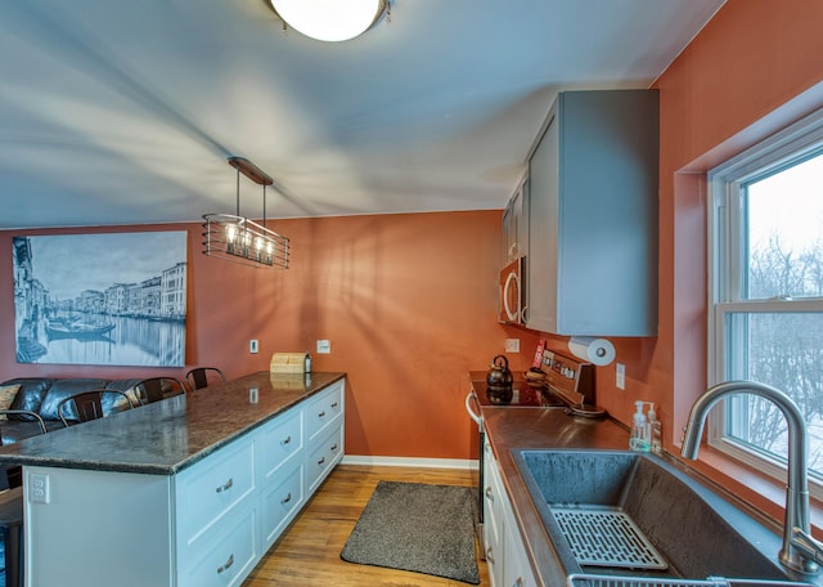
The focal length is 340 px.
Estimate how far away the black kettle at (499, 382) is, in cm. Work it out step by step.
Endpoints: (499, 354), (499, 404)
True size: about 30.2 cm
Apparent size = 404 - 354 = 50 px
Distance from the camera = focal length * true size / apparent size = 340 * 30.2 / 50 = 205.4 cm
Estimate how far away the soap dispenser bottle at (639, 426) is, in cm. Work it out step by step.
Endpoints: (641, 401), (640, 451)
True size: about 19.1 cm
Apparent size = sqrt((641 - 640)^2 + (451 - 401)^2) = 50 px
Distance from the camera = focal length * true size / apparent size = 340 * 19.1 / 50 = 129.9 cm
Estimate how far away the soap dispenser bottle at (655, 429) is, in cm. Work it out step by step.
Endpoints: (653, 403), (657, 454)
True size: about 19.5 cm
Apparent size = sqrt((657 - 653)^2 + (454 - 403)^2) = 51 px
Distance from the camera = focal length * true size / apparent size = 340 * 19.5 / 51 = 130.0 cm
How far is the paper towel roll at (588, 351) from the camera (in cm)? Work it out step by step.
Endpoints: (568, 349), (615, 353)
True size: about 21.7 cm
Apparent size = sqrt((615 - 568)^2 + (353 - 349)^2) = 47 px
Distance from the camera = focal length * true size / apparent size = 340 * 21.7 / 47 = 157.0 cm
